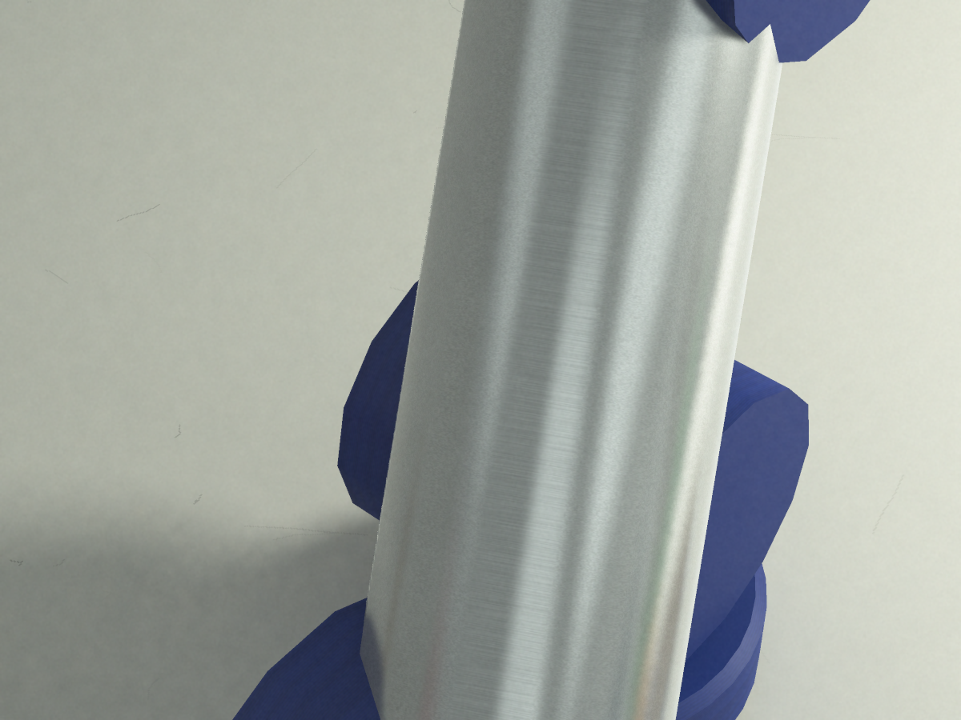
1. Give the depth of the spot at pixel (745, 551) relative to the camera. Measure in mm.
Around 535 mm.
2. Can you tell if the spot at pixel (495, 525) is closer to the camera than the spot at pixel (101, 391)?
yes
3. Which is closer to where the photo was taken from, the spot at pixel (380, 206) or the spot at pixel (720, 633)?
The spot at pixel (720, 633) is in front.
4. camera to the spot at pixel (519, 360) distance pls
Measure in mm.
371 mm, roughly.
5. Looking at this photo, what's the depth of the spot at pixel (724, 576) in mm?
Maybe 529 mm.
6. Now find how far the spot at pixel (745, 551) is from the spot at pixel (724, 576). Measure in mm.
About 11 mm apart.
